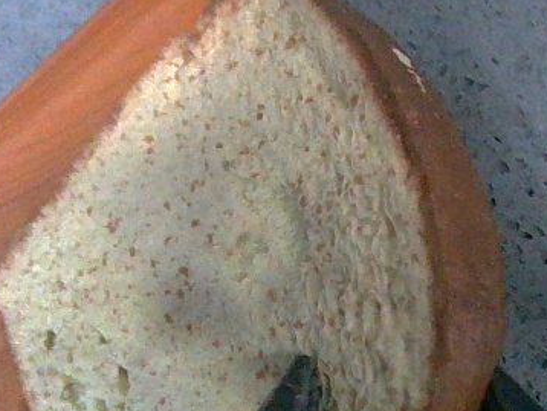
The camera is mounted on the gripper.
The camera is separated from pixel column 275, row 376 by 10.4 cm.
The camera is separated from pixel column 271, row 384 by 10.5 cm.
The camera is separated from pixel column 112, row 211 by 14.4 cm.
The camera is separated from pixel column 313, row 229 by 9.9 cm.
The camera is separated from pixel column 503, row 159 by 12.0 cm.
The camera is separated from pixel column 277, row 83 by 10.8 cm.
